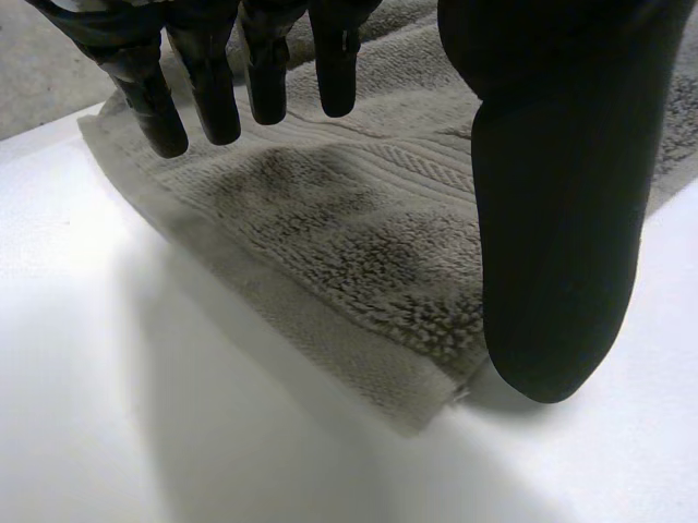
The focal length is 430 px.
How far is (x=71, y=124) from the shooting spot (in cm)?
47.5

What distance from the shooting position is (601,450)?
0.139m

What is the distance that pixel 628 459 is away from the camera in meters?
0.136

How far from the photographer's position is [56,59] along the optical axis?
0.495 metres

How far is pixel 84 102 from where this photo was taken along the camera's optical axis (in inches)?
20.71

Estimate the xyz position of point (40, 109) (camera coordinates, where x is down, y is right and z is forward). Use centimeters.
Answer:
(-18.5, -36.7, 50.4)

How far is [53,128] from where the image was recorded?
19.01 inches

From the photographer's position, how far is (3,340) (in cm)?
19.9

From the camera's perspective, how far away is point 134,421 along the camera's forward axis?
163 mm

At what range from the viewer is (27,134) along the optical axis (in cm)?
48.4
